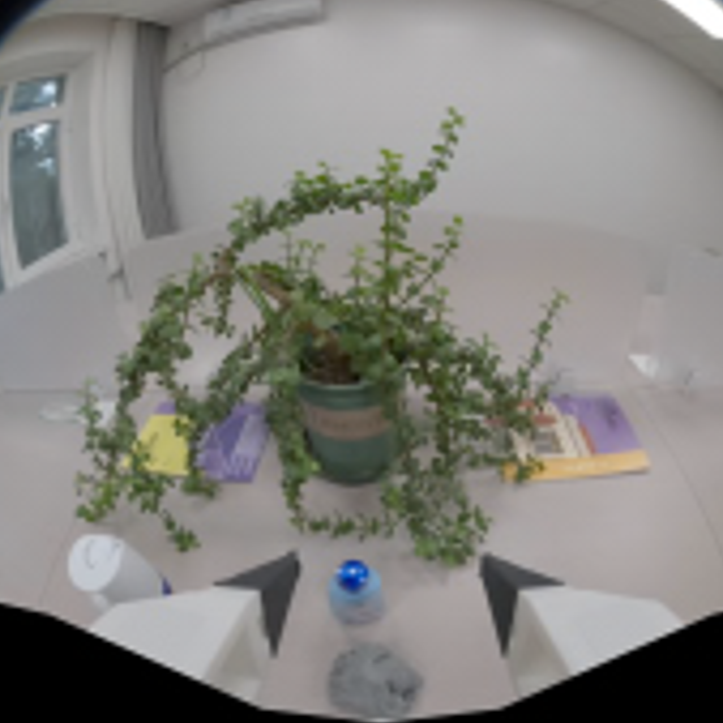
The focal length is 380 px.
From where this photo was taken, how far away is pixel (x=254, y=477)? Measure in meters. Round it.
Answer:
Somewhere near 0.50 meters.
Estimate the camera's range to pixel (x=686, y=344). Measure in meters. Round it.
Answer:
About 0.54 meters.
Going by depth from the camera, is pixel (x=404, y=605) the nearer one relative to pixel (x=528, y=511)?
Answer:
yes
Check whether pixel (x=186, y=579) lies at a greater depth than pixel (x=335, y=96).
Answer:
no
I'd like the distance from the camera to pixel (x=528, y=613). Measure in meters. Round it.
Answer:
It's 0.08 meters away.
